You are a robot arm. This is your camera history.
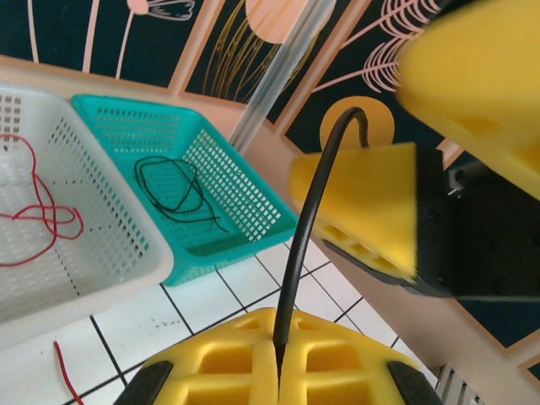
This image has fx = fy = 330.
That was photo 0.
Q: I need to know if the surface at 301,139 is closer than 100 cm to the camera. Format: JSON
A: {"value": true}
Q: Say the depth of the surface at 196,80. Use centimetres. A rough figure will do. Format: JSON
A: {"value_cm": 71}
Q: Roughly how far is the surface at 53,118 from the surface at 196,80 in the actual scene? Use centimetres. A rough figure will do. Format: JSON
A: {"value_cm": 32}
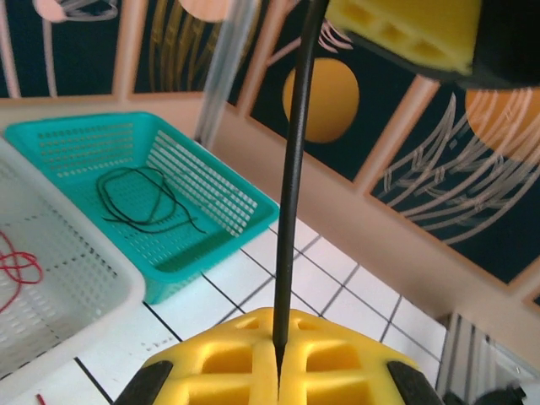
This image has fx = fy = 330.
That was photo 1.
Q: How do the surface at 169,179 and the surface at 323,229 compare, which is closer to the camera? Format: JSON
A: {"value": "surface at 169,179"}
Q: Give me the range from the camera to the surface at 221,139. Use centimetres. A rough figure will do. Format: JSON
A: {"value_cm": 90}
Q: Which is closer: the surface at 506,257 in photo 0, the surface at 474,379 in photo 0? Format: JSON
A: {"value": "surface at 506,257 in photo 0"}
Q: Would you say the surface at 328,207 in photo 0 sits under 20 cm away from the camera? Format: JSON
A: {"value": true}
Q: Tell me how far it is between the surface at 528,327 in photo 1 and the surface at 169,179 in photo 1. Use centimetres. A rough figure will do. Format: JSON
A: {"value_cm": 73}
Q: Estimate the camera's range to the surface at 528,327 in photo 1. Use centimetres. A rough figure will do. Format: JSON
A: {"value_cm": 62}
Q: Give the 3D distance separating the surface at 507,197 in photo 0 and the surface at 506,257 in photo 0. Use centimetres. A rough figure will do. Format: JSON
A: {"value_cm": 2}
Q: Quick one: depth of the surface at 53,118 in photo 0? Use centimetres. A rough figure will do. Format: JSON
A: {"value_cm": 47}
